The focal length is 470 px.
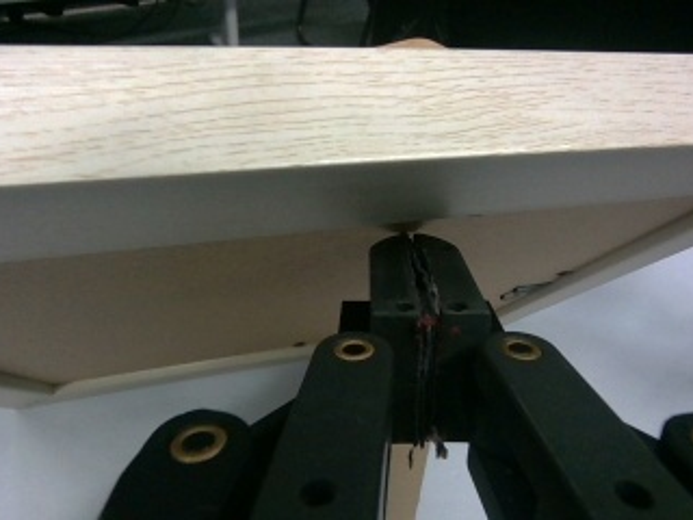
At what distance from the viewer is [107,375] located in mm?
227

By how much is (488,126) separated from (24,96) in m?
0.07

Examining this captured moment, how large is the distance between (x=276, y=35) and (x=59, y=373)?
1.92 meters

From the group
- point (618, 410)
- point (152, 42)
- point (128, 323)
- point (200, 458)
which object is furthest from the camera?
point (152, 42)

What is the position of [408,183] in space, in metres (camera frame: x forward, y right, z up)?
(0.083, 0.011, 0.014)

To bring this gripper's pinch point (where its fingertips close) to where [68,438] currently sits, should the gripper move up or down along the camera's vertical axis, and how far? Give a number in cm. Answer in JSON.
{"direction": "down", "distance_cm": 7.2}

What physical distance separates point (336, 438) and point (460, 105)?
0.195 ft

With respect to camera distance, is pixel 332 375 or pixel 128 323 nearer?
pixel 332 375

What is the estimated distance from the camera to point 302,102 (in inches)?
2.97

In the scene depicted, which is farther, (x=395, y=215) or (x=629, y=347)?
(x=629, y=347)

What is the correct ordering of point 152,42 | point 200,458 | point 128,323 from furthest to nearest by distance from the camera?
point 152,42
point 128,323
point 200,458

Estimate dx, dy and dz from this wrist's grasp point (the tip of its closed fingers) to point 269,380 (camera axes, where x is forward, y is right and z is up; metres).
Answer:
(0.127, -0.053, -0.053)

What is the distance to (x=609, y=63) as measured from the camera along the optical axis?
4.35 inches

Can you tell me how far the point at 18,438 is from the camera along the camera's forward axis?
21.1cm

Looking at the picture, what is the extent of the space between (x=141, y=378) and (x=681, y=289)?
0.34m

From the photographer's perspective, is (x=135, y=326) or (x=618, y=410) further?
(x=618, y=410)

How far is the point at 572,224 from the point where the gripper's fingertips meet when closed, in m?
0.09

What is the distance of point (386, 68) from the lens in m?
0.08

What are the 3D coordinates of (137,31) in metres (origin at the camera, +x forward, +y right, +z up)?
(1.776, -0.777, 0.852)

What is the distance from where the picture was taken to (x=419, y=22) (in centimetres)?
143.9

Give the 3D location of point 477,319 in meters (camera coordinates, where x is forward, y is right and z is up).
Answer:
(0.077, 0.022, -0.010)

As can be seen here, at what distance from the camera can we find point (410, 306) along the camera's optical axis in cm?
8.2

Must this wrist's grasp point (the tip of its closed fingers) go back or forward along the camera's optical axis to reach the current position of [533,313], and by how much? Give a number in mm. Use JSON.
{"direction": "forward", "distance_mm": 155}

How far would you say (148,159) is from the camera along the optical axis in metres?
0.07

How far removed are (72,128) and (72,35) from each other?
2020mm

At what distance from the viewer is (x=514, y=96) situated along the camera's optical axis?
0.282 ft

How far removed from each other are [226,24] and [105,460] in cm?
174.5
